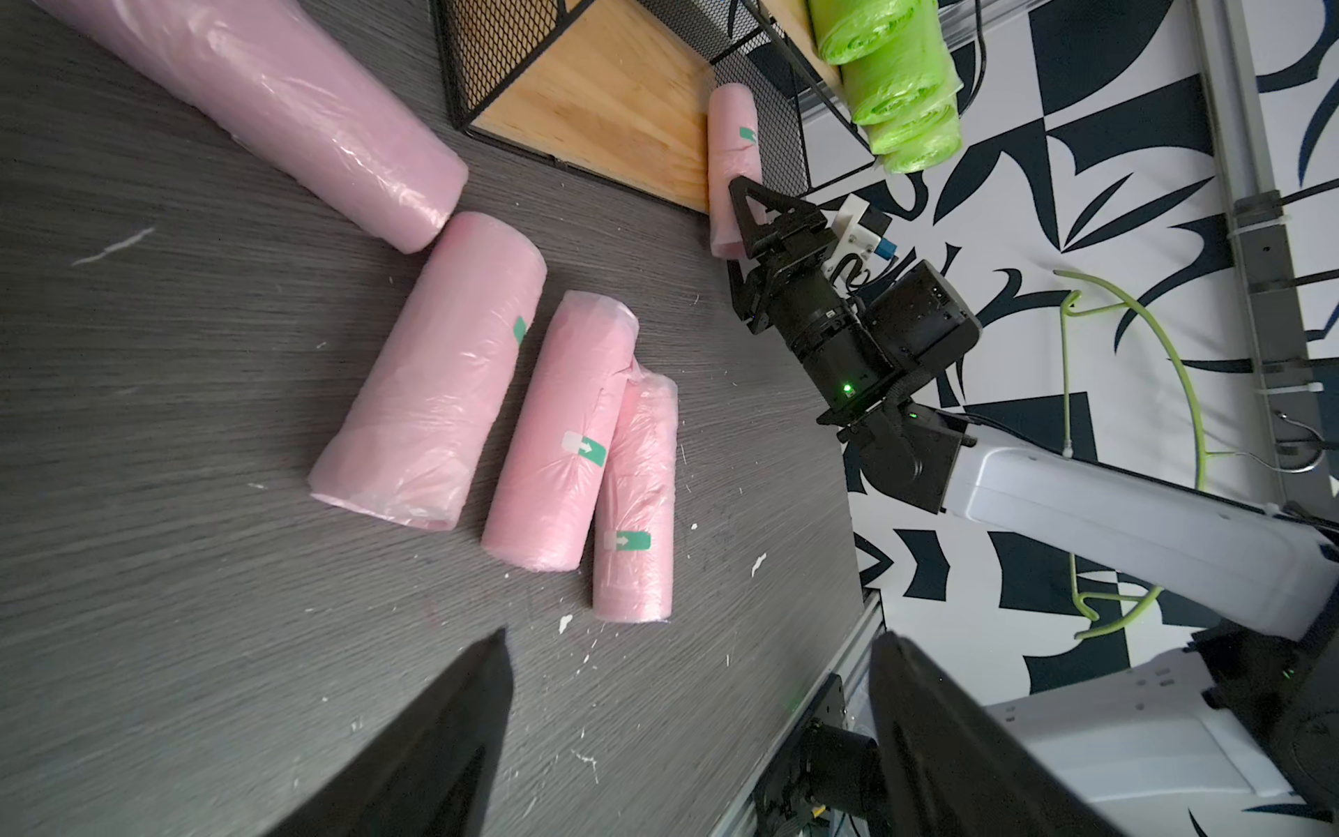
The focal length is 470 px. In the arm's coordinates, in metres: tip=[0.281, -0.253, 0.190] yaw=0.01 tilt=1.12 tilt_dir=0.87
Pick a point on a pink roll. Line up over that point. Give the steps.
Pink roll: at (244, 59)
Going straight down, the gripper lands at: (350, 606)
Error right in the picture: about -0.076 m
Error up in the picture: about 0.169 m
Picture right, in the arm's axes = (cos(yaw), sin(yaw)) = (cos(0.01), sin(0.01)) = (1.000, 0.010)
Picture up, in the arm's axes = (-sin(yaw), cos(yaw)) = (-0.010, 1.000)
Move = error right * picture right + error up * picture up = -0.076 * (1.000, 0.010) + 0.169 * (-0.010, 1.000) = (-0.078, 0.168) m
New position = tip + move = (0.281, -0.253) + (-0.078, 0.168) = (0.203, -0.085) m
Distance to move = sqrt((-0.078)^2 + 0.168^2) = 0.185 m
Lined up to begin with (within 0.02 m)? 0.185 >= 0.02, so no
